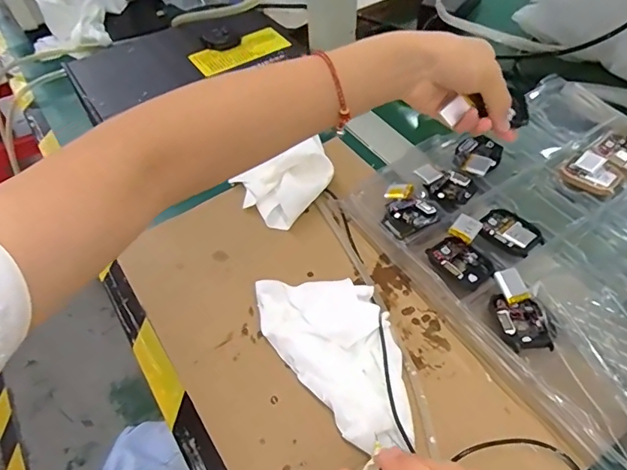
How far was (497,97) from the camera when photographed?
0.372 metres

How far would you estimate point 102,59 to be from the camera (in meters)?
0.583

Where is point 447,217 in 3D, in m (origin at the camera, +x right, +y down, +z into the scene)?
(0.117, -0.015, 0.402)

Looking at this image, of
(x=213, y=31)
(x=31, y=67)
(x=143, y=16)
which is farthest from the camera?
(x=143, y=16)

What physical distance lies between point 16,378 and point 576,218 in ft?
4.273

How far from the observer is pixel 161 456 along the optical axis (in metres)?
0.509

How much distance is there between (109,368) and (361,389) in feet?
3.577

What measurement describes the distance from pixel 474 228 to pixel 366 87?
15.1 cm

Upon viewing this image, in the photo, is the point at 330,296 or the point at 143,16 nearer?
the point at 330,296

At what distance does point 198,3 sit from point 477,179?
0.363 metres

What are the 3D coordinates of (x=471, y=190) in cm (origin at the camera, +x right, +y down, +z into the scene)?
(14.8, -4.1, 43.3)

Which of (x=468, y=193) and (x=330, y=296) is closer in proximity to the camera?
(x=330, y=296)

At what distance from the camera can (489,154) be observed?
458mm

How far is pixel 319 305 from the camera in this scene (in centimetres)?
36.0

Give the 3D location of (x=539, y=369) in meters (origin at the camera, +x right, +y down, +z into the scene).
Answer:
(0.160, 0.095, 0.320)

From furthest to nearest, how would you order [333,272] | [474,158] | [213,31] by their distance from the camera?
[213,31], [474,158], [333,272]

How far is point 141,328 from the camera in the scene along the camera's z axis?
378 mm

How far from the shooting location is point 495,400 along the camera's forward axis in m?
0.332

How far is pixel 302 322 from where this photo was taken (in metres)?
0.353

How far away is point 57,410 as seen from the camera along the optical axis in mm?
1130

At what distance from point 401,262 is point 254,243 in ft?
0.443

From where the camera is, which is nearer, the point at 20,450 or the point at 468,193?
the point at 468,193

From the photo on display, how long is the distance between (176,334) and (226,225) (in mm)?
116
